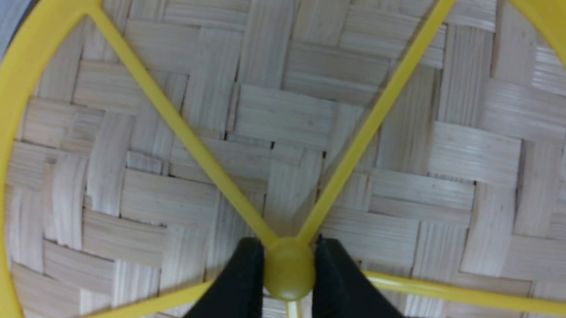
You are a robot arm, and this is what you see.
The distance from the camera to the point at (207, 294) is 86 millimetres.
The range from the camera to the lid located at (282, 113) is 121 millimetres.
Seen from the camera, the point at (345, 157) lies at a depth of 120 millimetres.
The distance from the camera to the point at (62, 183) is 126 millimetres.
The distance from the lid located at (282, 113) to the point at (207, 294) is 54 millimetres.
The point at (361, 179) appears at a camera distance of 121 millimetres.
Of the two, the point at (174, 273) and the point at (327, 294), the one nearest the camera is the point at (327, 294).
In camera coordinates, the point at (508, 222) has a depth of 121 millimetres.
